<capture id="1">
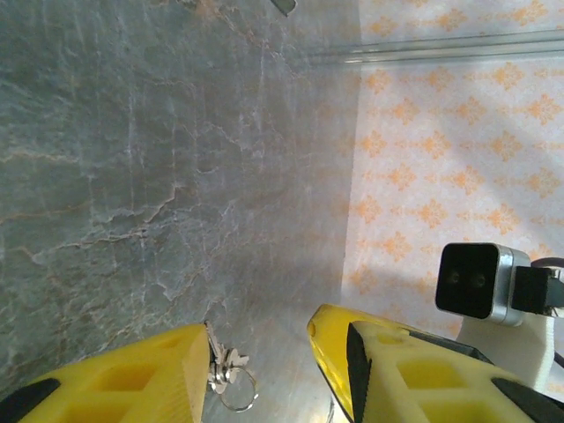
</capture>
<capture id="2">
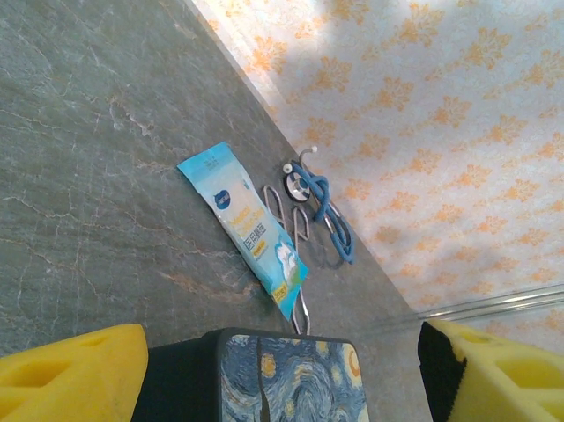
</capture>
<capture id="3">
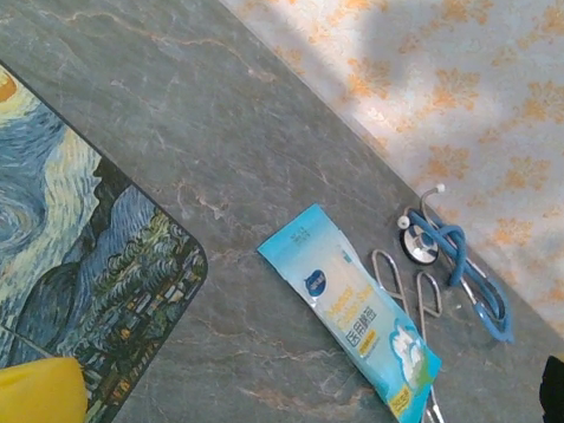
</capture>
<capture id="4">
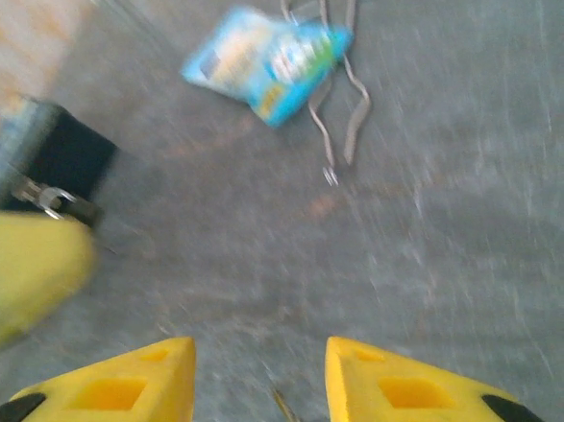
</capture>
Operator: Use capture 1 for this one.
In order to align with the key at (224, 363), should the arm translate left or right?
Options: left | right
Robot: left
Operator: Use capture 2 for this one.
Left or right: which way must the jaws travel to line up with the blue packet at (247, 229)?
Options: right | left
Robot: left
